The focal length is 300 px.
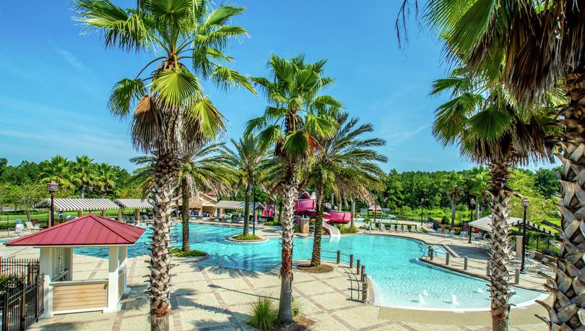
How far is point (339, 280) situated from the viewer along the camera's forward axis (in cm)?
1402

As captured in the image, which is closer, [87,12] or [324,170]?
[87,12]

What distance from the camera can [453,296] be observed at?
12.4m

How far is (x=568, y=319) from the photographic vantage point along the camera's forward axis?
2945 mm

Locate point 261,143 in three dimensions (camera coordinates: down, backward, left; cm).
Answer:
(-73, -1001, 104)

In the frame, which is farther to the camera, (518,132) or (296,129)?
(296,129)

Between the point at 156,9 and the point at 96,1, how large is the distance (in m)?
1.14

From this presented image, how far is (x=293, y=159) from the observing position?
394 inches

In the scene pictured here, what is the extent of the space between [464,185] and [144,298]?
38307mm

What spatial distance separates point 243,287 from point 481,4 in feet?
40.6

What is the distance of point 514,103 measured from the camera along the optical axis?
445 cm

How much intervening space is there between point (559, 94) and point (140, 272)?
1698 centimetres

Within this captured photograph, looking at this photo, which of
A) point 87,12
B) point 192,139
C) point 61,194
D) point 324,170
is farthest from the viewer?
point 61,194

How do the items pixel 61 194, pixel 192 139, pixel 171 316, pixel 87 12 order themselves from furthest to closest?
1. pixel 61 194
2. pixel 171 316
3. pixel 192 139
4. pixel 87 12

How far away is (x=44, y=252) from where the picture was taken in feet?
30.6

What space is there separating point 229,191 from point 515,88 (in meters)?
19.6

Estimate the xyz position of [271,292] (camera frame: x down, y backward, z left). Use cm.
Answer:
(504, -1206, 82)

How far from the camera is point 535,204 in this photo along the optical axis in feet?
86.3

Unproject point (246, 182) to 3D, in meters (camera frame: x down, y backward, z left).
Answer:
(1.49, -26.69, 4.03)

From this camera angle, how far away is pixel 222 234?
30734mm

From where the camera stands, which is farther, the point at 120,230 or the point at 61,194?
the point at 61,194

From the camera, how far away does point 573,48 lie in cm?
300

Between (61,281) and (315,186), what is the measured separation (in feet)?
35.8
